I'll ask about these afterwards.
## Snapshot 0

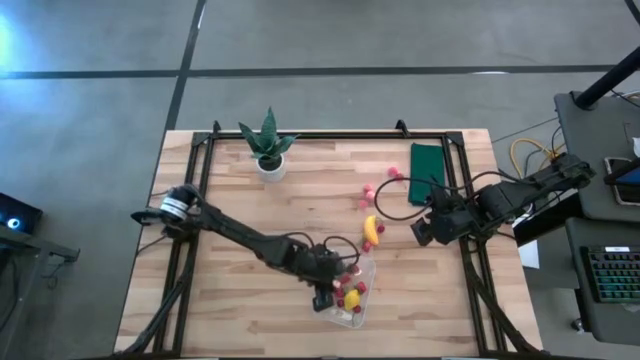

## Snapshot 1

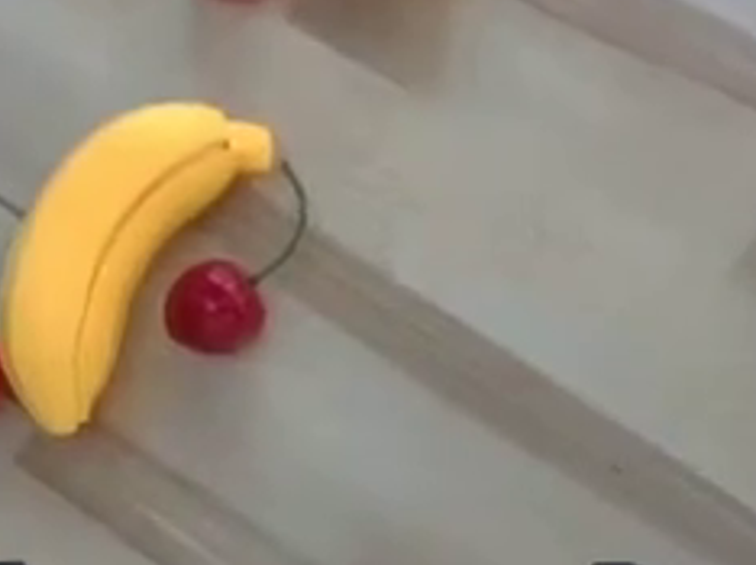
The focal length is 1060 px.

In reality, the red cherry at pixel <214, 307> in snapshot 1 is 0.025 metres wide.
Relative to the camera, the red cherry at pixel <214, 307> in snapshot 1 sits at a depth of 0.269 metres.
